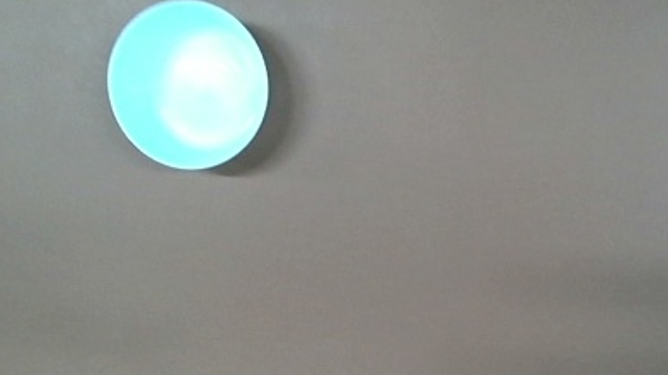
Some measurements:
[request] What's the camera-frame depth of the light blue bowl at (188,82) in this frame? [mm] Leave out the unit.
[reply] 515
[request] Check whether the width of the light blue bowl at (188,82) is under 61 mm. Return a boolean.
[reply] False
